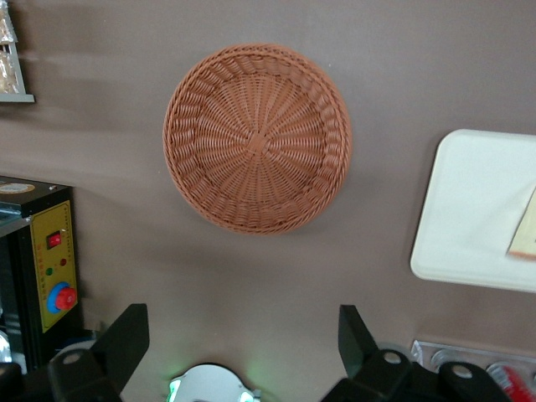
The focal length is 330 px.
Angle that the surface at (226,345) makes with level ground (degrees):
0
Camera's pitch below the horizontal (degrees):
72
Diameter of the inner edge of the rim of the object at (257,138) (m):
0.274
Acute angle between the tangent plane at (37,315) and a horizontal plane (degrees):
69
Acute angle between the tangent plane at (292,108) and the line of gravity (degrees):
87
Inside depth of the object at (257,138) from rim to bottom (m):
0.044
